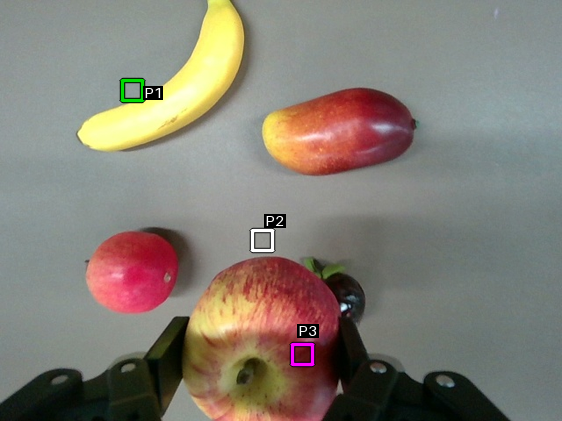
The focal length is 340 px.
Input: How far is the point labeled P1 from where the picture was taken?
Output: 0.325m
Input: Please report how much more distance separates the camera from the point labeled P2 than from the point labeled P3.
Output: 0.212m
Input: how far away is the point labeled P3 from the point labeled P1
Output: 0.303m
